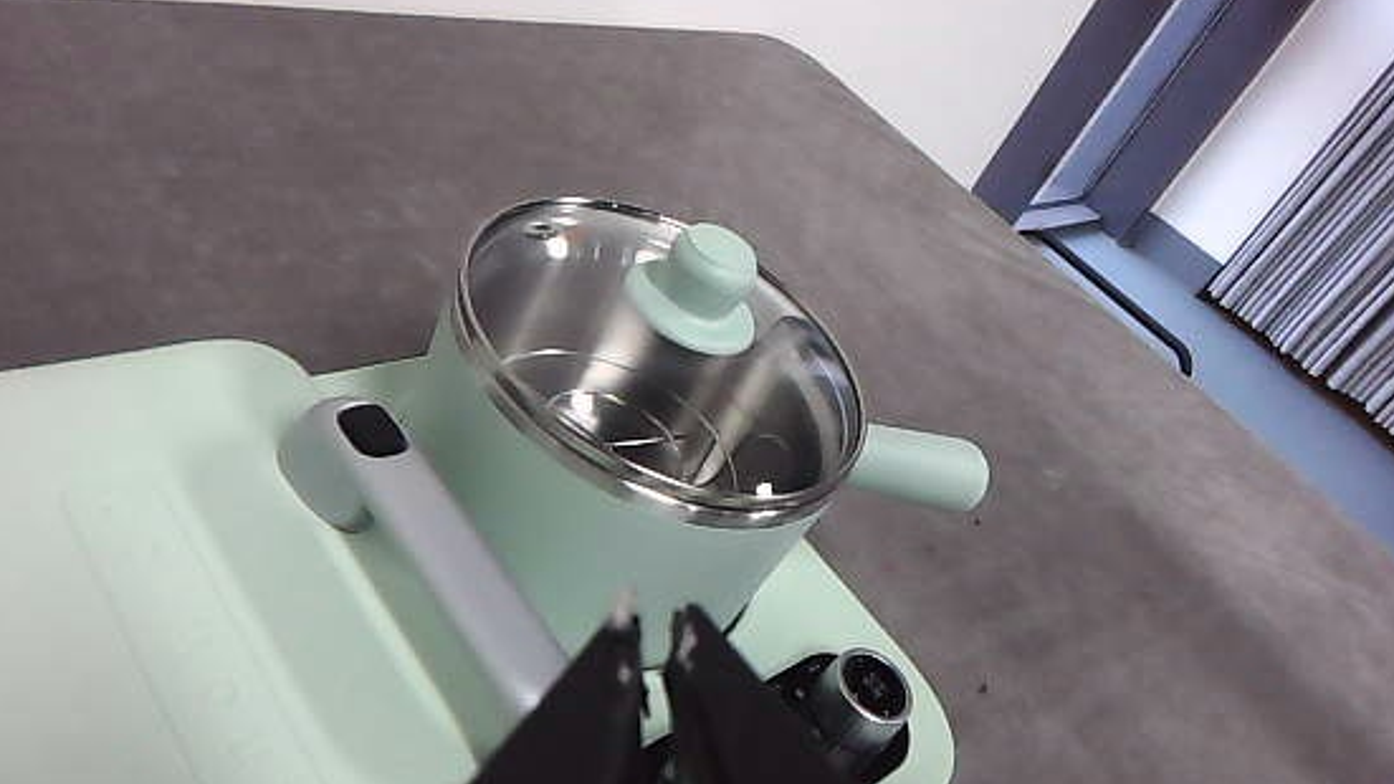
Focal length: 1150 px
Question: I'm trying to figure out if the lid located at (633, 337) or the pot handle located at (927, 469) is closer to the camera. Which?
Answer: the lid

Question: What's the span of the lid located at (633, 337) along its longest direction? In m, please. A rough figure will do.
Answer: 0.15 m

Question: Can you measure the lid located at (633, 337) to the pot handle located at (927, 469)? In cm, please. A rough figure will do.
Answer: 15 cm

